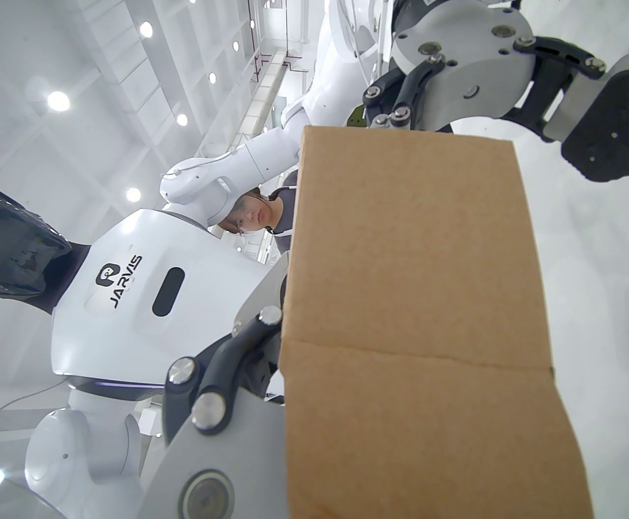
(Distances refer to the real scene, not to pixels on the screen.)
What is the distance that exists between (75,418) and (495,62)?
555 millimetres

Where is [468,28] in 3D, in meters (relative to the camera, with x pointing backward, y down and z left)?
(-0.116, -0.120, -0.090)

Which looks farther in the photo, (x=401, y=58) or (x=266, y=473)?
(x=401, y=58)

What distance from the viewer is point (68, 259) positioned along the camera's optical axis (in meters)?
0.37

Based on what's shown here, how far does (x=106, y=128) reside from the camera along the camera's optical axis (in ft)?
12.40

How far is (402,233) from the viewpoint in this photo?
0.07m

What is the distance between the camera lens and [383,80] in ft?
0.43

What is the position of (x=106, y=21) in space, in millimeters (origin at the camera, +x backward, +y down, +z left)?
(-3209, -3514, 3124)

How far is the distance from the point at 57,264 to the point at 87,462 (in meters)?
0.30

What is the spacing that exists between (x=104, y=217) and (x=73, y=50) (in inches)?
102.29

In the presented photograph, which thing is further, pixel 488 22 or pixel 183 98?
pixel 183 98

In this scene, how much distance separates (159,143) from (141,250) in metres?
5.43

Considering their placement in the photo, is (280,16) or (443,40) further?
(280,16)

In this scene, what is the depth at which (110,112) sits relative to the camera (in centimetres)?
378.0

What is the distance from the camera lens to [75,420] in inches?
11.10

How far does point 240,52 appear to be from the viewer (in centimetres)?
590.9

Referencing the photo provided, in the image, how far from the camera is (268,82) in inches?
248.17

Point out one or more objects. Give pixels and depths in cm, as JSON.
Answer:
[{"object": "cardboard", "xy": [417, 294], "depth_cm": 6.2}]
